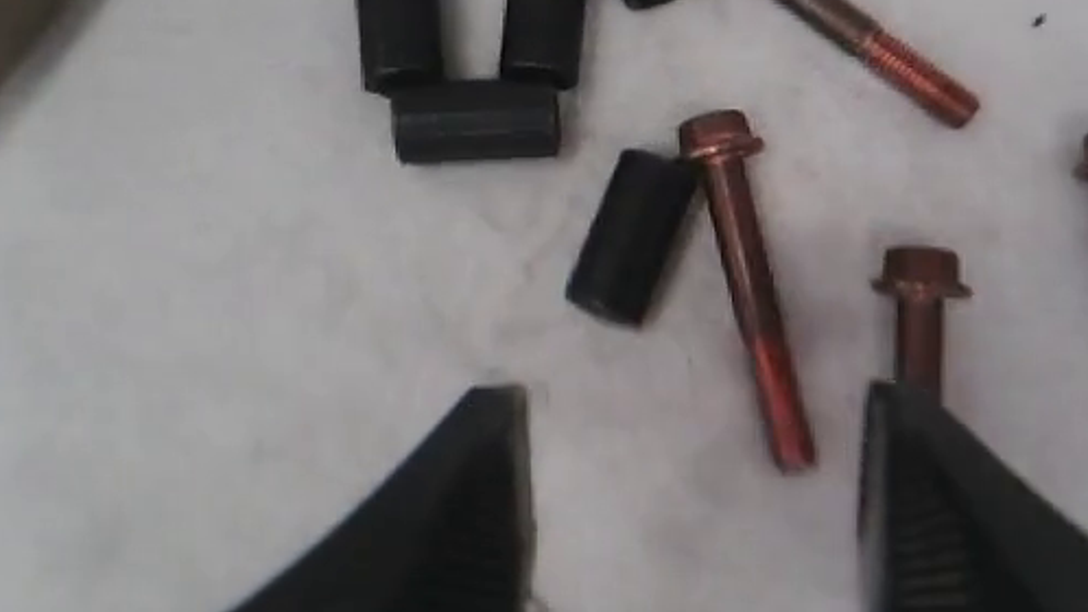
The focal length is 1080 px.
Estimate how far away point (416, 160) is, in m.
0.213
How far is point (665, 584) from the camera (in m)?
0.212
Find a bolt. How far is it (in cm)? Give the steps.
Location: (717, 138)
Edge pixels: (711, 112), (814, 460)
Size in the image = sqrt((814 - 711)**2 + (460 - 112)**2) = 363 px
Real size ~ 7.1 cm
Distance = focal length * real size / size in the image = 1080 * 7.1 / 363 = 21.1 cm
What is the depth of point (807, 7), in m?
0.224
